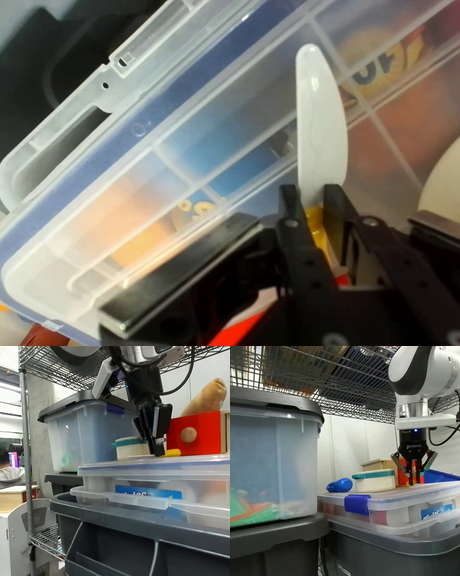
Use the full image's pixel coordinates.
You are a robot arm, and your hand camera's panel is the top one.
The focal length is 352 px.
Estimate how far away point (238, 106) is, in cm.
15.5
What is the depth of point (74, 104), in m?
0.218
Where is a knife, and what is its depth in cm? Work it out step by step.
Location: (320, 129)
Edge pixels: (297, 154), (347, 154)
Apparent size = 347 - 297 = 50 px
Physical size ≈ 2.3 cm
Distance from the camera = focal length × physical size / apparent size = 352 × 2.3 / 50 = 16.2 cm
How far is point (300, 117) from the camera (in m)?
0.150
